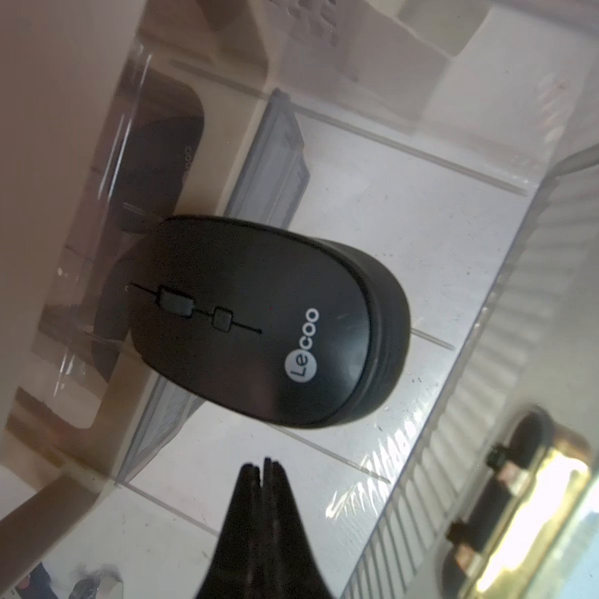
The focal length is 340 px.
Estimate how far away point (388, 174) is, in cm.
26.6
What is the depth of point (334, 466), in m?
0.291
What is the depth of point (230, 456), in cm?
31.5
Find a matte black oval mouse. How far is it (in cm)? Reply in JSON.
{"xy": [268, 315], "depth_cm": 10.3}
